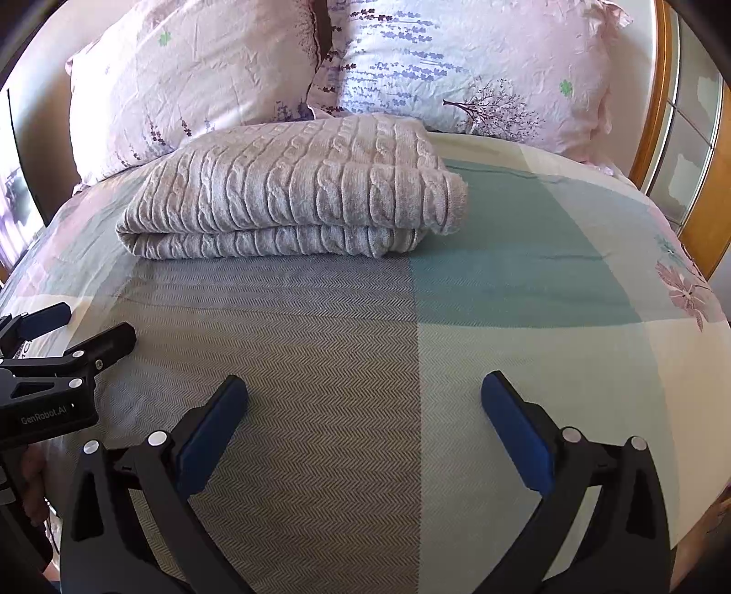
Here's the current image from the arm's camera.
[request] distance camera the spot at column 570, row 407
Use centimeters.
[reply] 9.8 cm.
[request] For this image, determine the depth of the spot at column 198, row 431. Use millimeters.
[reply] About 67 mm.
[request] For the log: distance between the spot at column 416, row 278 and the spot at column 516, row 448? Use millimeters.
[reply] About 101 mm, straight-line.
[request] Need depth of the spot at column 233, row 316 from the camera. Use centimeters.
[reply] The depth is 13.5 cm.
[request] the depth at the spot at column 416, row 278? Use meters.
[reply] 0.152 m.
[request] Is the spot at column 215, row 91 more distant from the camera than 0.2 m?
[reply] Yes
